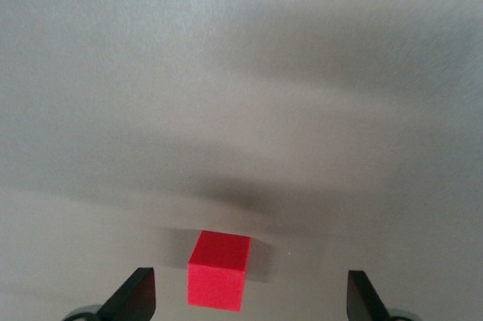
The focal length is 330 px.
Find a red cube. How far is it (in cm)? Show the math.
Pixel: (217, 262)
Endpoints: (211, 306), (222, 233)
Apparent span = sqrt((222 - 211)^2 + (306 - 233)^2) = 74 px
Actual span ≈ 4.6 cm
Distance = focal length * actual span / apparent span = 330 * 4.6 / 74 = 20.5 cm
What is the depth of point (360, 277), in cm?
14.0
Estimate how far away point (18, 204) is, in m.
0.222
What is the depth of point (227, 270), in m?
0.192
